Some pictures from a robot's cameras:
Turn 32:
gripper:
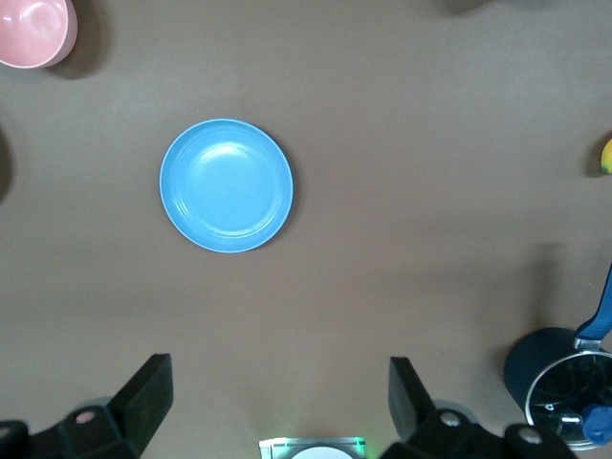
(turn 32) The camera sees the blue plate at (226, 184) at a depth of 56.6 cm.
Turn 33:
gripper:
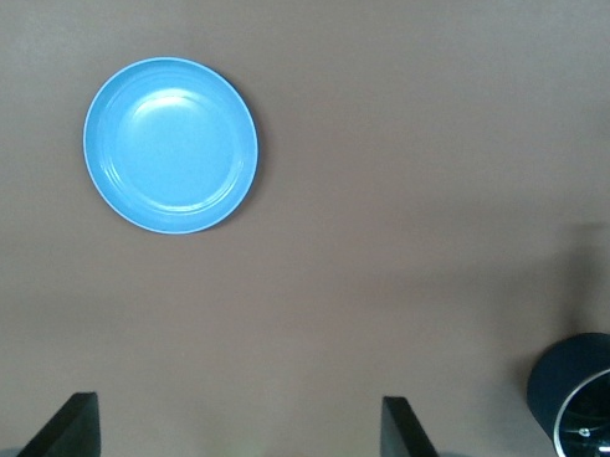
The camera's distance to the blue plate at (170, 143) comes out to 55.5 cm.
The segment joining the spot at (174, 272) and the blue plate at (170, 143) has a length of 16.3 cm.
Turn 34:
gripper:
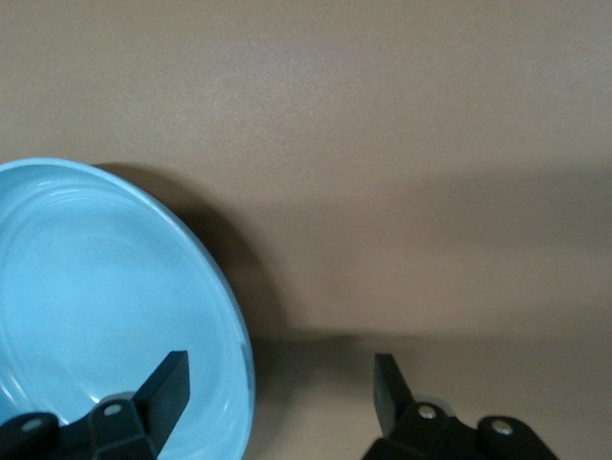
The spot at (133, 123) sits 18.0 cm from the camera.
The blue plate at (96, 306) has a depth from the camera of 20.3 cm.
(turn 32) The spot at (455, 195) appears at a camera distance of 56.7 cm.
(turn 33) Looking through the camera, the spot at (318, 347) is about 63.6 cm away.
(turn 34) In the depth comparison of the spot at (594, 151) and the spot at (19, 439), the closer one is the spot at (19, 439).
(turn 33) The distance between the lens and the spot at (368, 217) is 59.3 cm.
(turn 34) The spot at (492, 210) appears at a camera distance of 14.7 cm.
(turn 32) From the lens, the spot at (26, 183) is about 58.1 cm away.
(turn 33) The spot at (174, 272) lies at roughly 60.3 cm from the camera.
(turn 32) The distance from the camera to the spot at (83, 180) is 57.8 cm.
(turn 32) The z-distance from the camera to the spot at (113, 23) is 52.3 cm.
